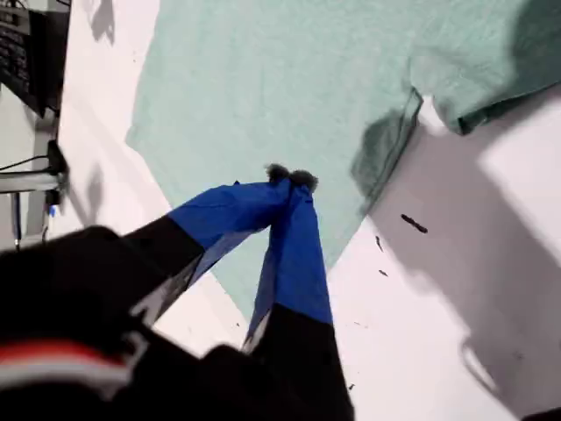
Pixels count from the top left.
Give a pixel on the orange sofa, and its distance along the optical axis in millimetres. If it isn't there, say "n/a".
n/a
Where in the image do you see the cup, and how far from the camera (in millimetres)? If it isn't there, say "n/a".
n/a
I want to know how far pixel (225,118) is from pixel (217,30). Answer in a sentence.
The Euclidean distance from pixel (225,118) to pixel (217,30) measures 59mm.
Where along the depth axis is pixel (476,286), counting from the camera? Answer in a sentence.
The photo places pixel (476,286) at a depth of 199mm.
